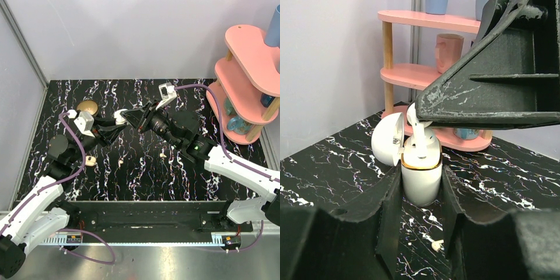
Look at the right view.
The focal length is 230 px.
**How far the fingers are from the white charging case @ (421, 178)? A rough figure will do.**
My estimate: 0.03m.

